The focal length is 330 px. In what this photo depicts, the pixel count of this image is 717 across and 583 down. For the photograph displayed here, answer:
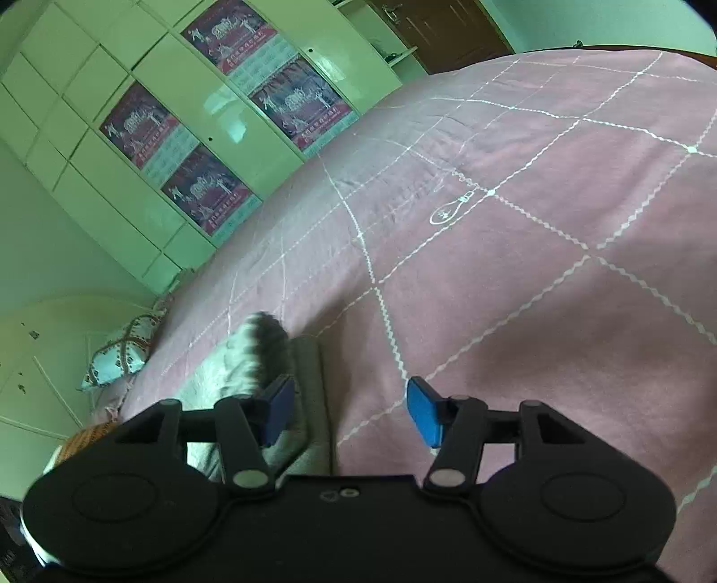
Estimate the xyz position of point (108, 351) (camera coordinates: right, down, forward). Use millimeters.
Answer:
(-942, 171, 1041)

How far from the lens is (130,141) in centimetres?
152.3

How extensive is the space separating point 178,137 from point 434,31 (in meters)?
1.982

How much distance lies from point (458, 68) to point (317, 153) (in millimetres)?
1710

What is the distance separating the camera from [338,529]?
4.6 cm

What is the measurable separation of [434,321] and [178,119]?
2.014 meters

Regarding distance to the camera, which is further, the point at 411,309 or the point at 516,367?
the point at 411,309

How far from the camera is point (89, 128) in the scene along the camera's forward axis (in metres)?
1.384

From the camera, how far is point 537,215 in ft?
0.794

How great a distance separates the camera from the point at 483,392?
0.597 feet

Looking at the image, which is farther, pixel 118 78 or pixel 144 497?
pixel 118 78

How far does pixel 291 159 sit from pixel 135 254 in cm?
121.3

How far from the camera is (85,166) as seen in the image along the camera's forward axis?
4.916 feet

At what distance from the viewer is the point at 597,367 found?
0.138 m

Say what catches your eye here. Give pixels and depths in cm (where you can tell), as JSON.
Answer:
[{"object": "bedspread", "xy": [516, 269], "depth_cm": 22.6}, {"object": "patterned pillow", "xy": [119, 357], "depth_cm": 102.7}, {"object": "orange striped cushion", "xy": [85, 437]}, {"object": "pants", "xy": [309, 386], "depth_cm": 28.6}]

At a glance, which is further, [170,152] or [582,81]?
[170,152]

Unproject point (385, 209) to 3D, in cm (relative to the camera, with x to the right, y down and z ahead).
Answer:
(4.8, -14.0, 46.3)

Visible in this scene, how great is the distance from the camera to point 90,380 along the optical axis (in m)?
1.008
